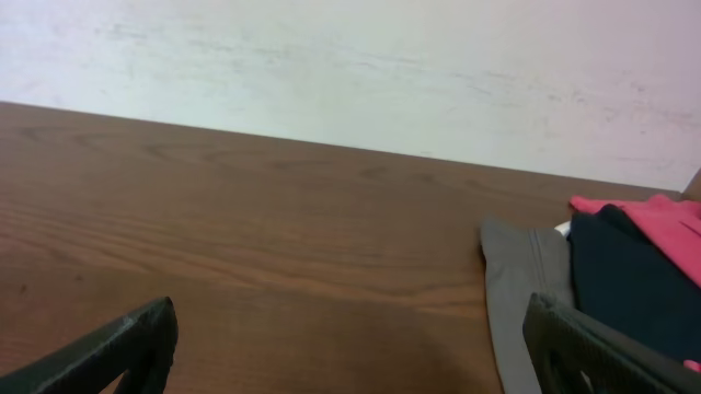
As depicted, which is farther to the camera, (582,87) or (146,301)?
(582,87)

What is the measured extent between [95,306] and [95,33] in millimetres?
483

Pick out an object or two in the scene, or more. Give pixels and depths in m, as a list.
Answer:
- white wall (351, 66): 0.553 m

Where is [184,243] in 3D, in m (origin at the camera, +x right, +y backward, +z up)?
(-0.167, -0.364, -0.049)

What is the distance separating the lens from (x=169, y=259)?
1.115ft

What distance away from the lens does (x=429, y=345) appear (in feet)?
0.953

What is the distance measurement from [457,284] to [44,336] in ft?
1.141

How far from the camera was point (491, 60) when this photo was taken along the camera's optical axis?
53.5cm

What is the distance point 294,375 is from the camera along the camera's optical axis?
256 millimetres

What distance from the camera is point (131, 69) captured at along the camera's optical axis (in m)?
0.582

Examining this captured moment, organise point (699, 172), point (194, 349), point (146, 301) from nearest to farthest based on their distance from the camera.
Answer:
point (194, 349), point (146, 301), point (699, 172)

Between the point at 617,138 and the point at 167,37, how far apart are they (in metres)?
0.743

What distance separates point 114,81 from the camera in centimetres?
59.5

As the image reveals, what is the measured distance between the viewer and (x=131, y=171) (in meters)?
0.473

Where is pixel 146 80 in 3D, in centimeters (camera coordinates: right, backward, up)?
(-33.6, -58.9, 19.2)

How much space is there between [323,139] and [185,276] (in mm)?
354

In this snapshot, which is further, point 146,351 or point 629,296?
point 629,296

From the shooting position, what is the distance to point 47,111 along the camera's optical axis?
0.614m
